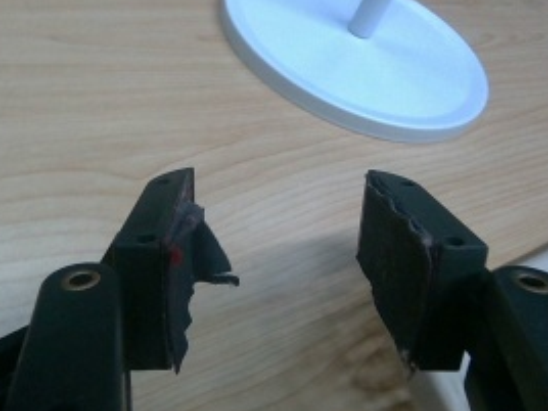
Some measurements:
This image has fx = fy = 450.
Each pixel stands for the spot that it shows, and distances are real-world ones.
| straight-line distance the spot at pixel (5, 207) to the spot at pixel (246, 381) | 4.7 inches. |
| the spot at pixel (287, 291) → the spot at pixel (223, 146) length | 3.4 inches. |
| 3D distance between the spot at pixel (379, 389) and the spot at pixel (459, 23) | 14.9 inches. |
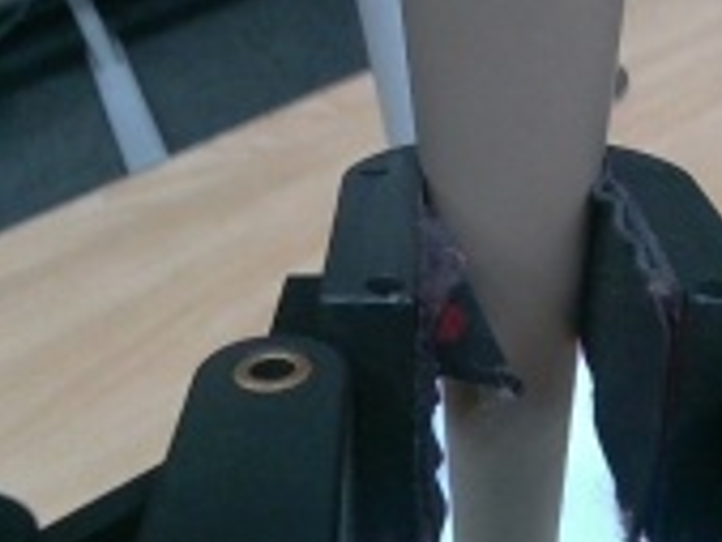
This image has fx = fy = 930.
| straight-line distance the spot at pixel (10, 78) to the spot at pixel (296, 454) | 71.5 inches. |
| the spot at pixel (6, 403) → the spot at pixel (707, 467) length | 14.4 inches. |
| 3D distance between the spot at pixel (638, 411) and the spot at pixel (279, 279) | 13.2 inches. |
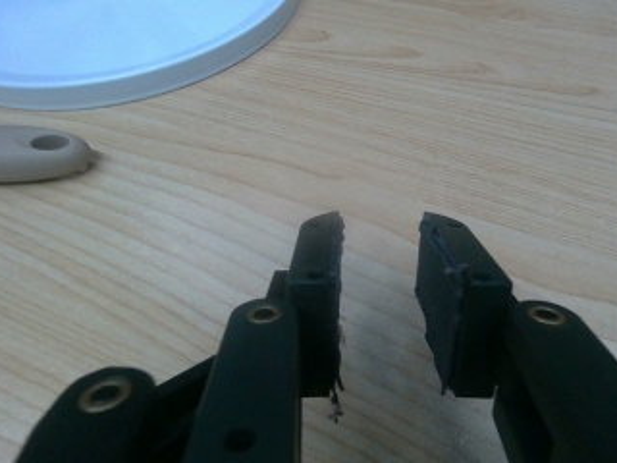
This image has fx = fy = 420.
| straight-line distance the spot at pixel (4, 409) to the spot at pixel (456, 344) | 4.8 inches. |
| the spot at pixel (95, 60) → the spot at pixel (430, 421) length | 8.3 inches. |
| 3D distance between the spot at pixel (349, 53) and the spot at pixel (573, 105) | 4.3 inches. |
